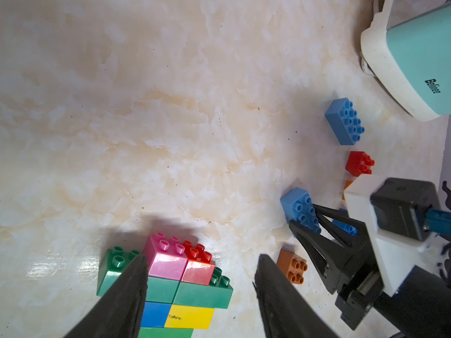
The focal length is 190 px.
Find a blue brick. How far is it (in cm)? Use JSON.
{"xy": [340, 115], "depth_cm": 27.8}
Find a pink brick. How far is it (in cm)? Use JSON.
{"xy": [167, 259], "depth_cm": 16.4}
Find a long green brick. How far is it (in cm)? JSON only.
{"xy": [194, 295], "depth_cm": 17.7}
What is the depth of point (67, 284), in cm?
16.1
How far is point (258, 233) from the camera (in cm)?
24.9
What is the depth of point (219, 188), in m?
0.219
